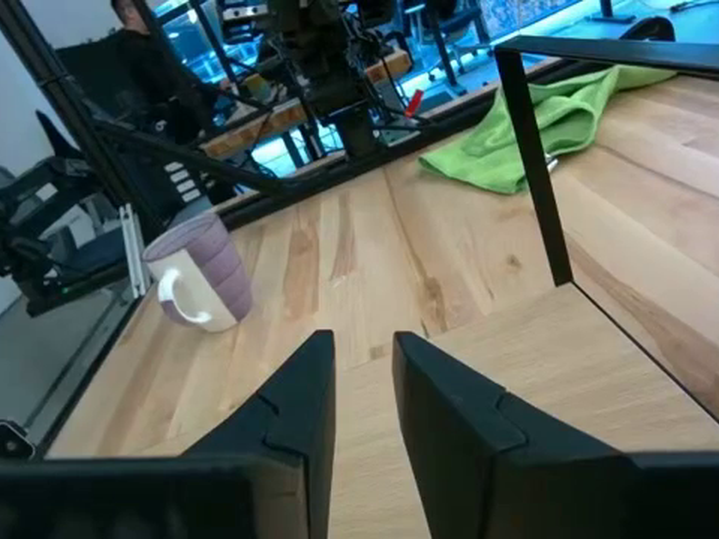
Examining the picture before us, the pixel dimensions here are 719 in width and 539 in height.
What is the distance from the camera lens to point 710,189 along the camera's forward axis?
0.38m

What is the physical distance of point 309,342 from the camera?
9.7 cm

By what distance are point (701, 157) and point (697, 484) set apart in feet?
1.54

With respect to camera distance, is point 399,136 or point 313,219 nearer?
point 313,219

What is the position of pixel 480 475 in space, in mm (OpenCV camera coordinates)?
(16, 28, 67)

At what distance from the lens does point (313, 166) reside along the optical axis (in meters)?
0.82

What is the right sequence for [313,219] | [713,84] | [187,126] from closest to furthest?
1. [713,84]
2. [313,219]
3. [187,126]

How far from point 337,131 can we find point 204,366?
42.0 cm

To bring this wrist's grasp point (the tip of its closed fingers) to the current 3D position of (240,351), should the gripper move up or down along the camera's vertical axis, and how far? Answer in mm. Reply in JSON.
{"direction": "down", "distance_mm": 58}

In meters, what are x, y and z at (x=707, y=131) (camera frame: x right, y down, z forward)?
(0.308, -0.123, 0.450)

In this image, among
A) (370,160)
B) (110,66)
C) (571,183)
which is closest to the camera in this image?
(571,183)

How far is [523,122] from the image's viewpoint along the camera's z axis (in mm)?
232

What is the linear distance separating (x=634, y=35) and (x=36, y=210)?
0.94 m

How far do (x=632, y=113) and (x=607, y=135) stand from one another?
0.05 meters

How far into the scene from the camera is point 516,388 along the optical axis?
233 millimetres

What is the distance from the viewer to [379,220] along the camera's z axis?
22.51 inches

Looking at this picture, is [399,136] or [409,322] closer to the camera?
[409,322]

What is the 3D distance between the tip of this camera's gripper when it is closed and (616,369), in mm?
157

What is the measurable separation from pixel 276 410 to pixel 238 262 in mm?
434

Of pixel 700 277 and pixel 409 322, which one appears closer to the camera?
pixel 700 277

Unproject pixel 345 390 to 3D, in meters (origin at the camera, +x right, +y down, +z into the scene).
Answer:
(-0.009, 0.069, 0.280)

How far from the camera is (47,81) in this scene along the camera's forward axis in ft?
2.14

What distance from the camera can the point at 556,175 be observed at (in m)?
0.49

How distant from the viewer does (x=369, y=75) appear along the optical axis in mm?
720

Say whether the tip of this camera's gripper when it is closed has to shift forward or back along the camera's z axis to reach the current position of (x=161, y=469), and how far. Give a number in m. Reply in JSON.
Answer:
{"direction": "back", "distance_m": 0.076}

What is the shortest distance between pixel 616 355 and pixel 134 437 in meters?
0.37

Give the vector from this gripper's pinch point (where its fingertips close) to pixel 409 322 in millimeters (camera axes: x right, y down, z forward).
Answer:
(35, 23, 277)
